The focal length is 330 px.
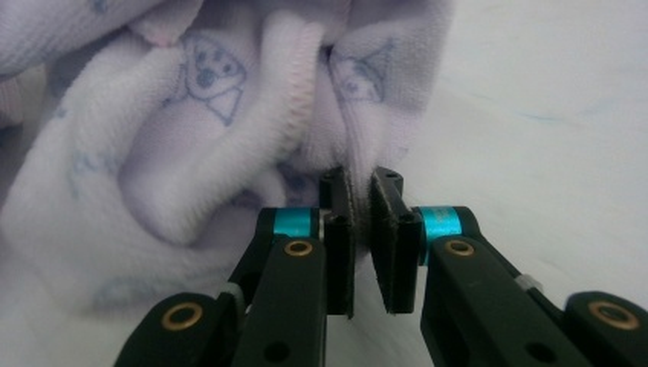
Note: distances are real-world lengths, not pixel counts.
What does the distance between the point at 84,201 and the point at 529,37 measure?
0.652 ft

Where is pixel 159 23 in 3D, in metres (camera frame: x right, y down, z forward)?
(-0.045, -0.043, 0.090)

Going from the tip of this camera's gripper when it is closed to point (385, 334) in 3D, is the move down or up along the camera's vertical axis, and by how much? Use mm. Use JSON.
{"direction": "down", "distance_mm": 41}

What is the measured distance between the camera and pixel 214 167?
89mm

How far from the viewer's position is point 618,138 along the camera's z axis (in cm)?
13.3

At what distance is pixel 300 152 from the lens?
0.10m

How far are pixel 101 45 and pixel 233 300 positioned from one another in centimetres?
8.0

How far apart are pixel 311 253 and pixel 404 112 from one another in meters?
0.06

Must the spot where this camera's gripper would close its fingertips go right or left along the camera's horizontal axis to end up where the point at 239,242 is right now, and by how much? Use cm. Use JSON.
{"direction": "left", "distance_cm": 3.4}

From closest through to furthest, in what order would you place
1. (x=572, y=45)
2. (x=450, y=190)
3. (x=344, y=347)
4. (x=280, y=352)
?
(x=280, y=352) < (x=344, y=347) < (x=450, y=190) < (x=572, y=45)

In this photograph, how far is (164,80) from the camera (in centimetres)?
9.2

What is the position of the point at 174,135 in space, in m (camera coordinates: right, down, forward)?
(-0.043, -0.014, 0.096)

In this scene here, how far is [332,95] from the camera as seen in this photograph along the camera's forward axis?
0.10 meters

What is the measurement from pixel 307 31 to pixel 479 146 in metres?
0.08

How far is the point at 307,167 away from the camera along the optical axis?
0.342ft

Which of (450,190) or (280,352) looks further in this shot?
(450,190)

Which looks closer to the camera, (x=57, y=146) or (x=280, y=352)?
(x=280, y=352)

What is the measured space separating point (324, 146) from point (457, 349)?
62mm

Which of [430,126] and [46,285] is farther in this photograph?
[430,126]

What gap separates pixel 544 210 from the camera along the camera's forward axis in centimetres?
12.0

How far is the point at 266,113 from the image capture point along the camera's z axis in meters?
0.09

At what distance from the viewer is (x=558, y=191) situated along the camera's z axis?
123 mm

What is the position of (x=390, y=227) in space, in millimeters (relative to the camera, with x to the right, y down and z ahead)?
(16, 10, 79)

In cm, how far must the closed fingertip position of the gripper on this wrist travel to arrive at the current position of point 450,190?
4.2

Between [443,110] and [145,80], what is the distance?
0.379ft

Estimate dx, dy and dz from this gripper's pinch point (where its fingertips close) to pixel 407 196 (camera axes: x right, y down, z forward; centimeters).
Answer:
(2.3, -0.1, 1.4)

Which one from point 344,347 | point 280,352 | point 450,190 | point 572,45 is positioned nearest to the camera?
point 280,352
